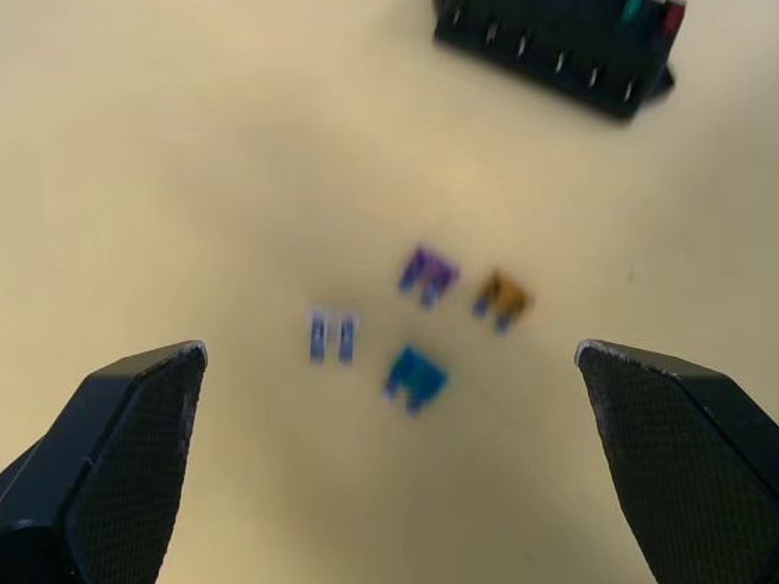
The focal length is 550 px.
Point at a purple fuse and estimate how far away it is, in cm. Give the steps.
Position in the image: (428, 272)
Opposite edges: (406, 266), (447, 289)
Span in the image = sqrt((447 - 406)^2 + (289 - 266)^2) = 47 px
Actual span ≈ 1.8 cm
Distance = focal length * actual span / span in the image = 550 * 1.8 / 47 = 21.1 cm
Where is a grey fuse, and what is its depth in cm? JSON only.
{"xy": [330, 336], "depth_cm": 19.7}
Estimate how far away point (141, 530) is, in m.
0.072
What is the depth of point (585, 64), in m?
0.216
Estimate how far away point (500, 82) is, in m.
0.241
